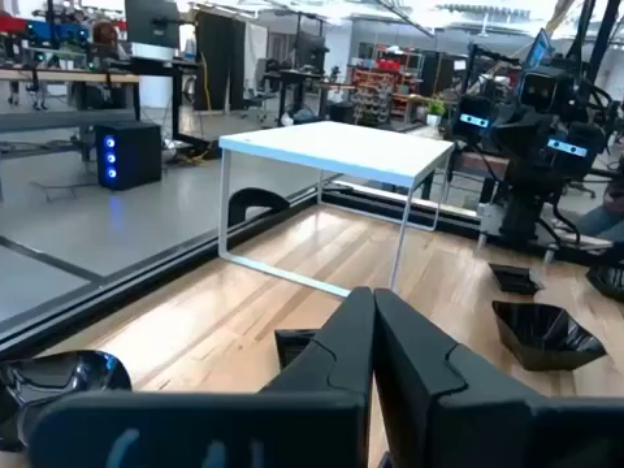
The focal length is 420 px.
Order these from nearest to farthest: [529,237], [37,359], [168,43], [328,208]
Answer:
[37,359], [529,237], [328,208], [168,43]

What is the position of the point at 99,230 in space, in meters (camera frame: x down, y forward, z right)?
(-0.020, 2.706, -1.319)

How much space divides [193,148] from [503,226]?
13.471 ft

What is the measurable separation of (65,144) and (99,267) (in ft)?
6.430

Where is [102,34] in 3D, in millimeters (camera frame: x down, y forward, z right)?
(-1573, 3419, -1647)

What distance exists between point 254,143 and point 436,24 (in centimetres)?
436.1

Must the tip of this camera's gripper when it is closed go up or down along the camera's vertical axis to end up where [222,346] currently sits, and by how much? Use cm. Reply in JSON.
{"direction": "down", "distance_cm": 8.1}

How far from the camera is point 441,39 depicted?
13.836 ft

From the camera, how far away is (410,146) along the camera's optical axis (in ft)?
1.922

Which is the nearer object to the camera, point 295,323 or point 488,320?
point 295,323

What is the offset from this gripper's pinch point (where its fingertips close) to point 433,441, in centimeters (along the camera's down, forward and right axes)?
(1.1, -4.8, 0.1)

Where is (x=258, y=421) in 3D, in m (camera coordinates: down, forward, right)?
(0.016, 0.035, -0.004)

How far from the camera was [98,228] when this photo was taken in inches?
108.15

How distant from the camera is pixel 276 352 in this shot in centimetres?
38.1

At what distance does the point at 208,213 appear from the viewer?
3.151 meters

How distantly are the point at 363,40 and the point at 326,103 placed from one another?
72.8 cm

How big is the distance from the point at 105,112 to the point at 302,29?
2064 millimetres

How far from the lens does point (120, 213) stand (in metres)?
2.996

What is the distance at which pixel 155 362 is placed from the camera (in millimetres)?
357

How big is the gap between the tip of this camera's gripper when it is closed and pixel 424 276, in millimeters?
474

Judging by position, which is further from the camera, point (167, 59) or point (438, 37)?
point (438, 37)

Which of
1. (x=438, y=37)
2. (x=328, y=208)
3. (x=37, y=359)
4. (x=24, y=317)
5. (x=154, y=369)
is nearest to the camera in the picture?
(x=37, y=359)

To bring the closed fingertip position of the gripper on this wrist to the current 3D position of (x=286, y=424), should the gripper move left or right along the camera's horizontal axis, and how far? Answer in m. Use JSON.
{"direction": "left", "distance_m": 0.019}

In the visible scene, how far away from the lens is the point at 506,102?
54.9cm

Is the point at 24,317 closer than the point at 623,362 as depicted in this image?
No

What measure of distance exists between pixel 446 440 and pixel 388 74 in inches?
183.09

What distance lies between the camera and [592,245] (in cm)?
66.9
